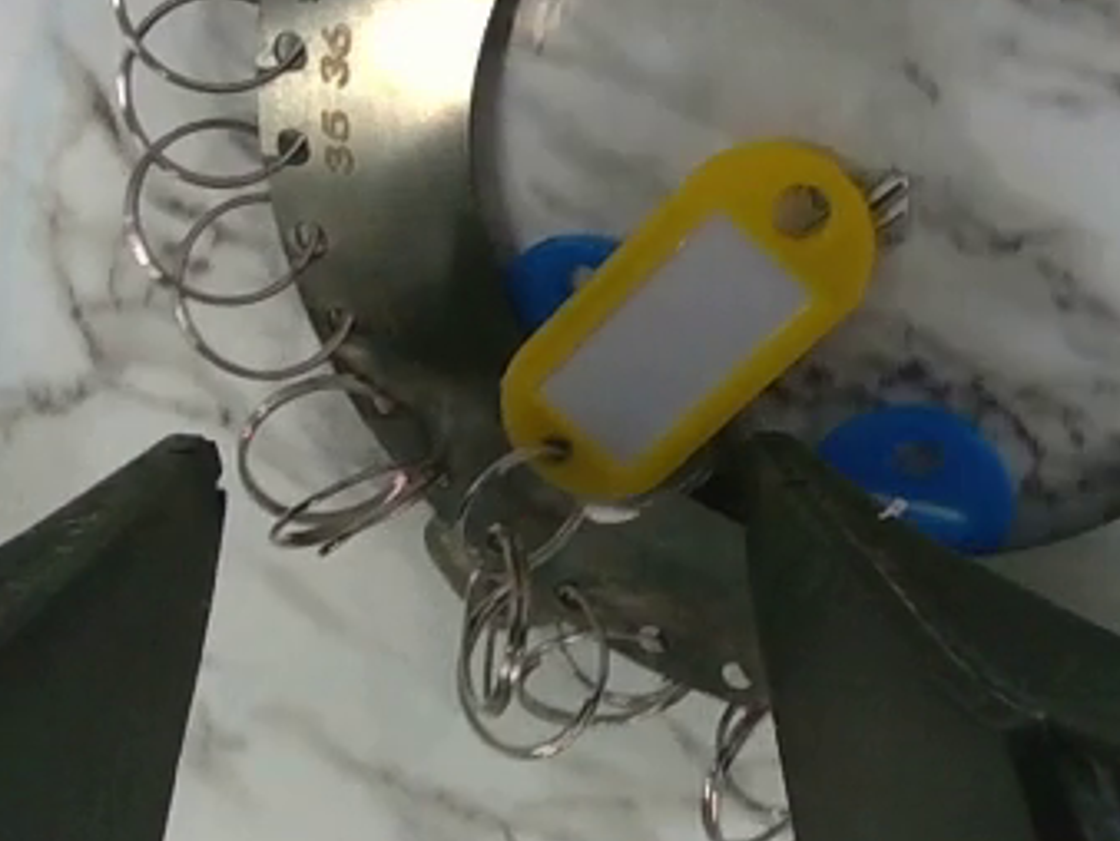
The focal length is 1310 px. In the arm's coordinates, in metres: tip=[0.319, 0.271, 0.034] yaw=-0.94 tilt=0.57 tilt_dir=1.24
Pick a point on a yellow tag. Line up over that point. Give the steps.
Yellow tag: at (753, 263)
Where the gripper would land: (506, 420)
Gap right in the image ≈ 0.029 m
Gap up in the image ≈ 0.027 m
Image right, in the arm's axes = (cos(yaw), sin(yaw)) = (cos(-0.94), sin(-0.94)) = (0.590, -0.808)
Image up, in the arm's axes = (-sin(yaw), cos(yaw)) = (0.808, 0.590)
Move = gap right × image right + gap up × image up = 0.029 × (0.590, -0.808) + 0.027 × (0.808, 0.590) = (0.039, -0.008) m
Goal = tip + move = (0.319, 0.271) + (0.039, -0.008) = (0.358, 0.263) m
Length of the move = √(0.039² + (-0.008)²) = 0.040 m
Lined up to begin with (within 0.02 m)? 0.040 ≥ 0.02, so no
